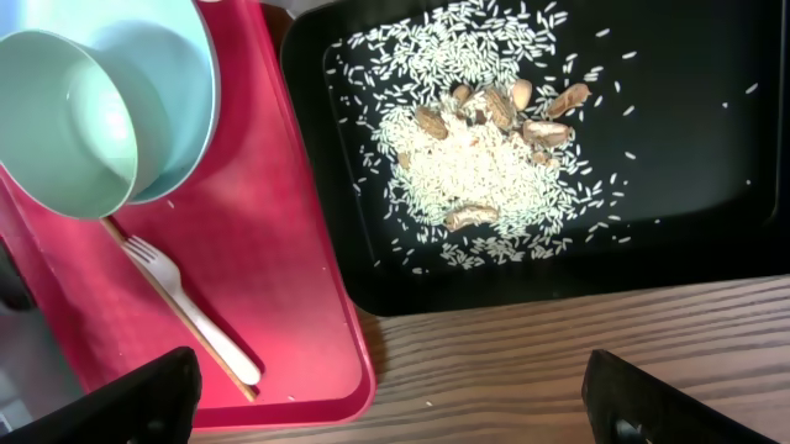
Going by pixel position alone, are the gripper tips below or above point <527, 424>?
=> Above.
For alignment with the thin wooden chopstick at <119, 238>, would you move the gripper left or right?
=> Left.
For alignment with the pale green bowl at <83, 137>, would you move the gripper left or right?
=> Left.
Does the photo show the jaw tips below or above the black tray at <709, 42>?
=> Below.
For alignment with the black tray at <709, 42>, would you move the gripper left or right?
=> Right.
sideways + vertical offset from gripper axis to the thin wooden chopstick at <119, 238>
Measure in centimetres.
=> Left by 23 centimetres; down by 8 centimetres.
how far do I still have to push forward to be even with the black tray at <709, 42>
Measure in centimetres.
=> 16 centimetres.
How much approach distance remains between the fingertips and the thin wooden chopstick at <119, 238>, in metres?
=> 0.22 metres.
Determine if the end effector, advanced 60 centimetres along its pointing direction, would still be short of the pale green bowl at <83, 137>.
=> No.
